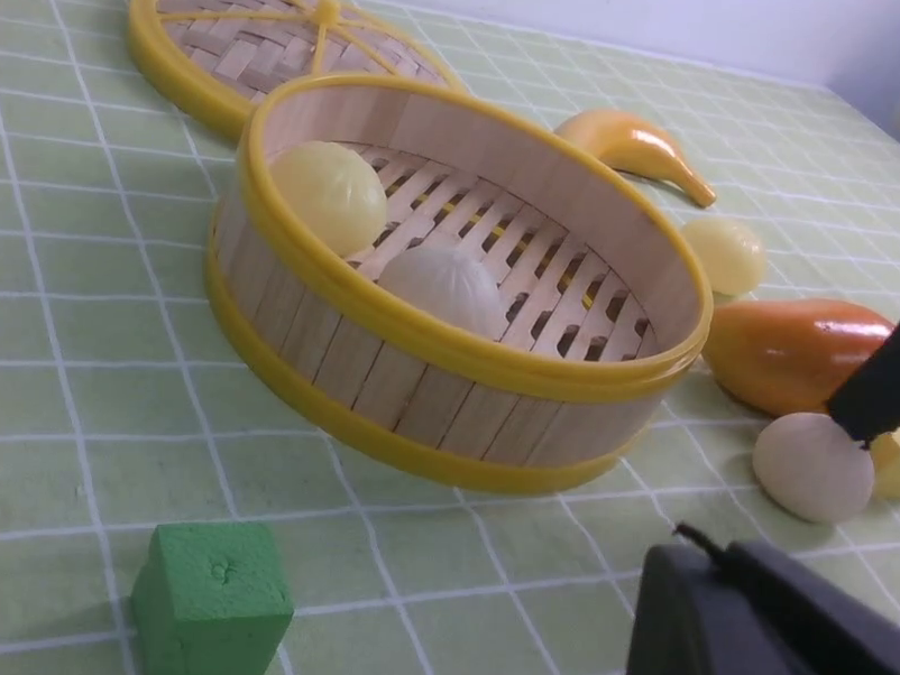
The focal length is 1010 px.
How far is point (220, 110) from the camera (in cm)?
54.1
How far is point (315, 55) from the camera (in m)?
0.59
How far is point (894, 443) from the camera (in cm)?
47.6
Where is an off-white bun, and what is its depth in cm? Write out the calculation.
Location: (809, 459)
Edges: (781, 506), (845, 433)
Apparent span = sqrt((845 - 781)**2 + (506 - 433)**2) = 97 px
Real span ~ 4.2 cm
Depth = focal length * real span / apparent span = 1010 * 4.2 / 97 = 43.7 cm
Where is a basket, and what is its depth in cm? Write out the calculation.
Location: (511, 414)
Edges: (237, 189), (665, 391)
Apparent span = sqrt((665 - 237)**2 + (391 - 189)**2) = 473 px
Real span ~ 18.5 cm
Depth = focal length * real span / apparent span = 1010 * 18.5 / 473 = 39.5 cm
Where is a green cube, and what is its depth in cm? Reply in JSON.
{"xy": [211, 602], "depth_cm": 27.4}
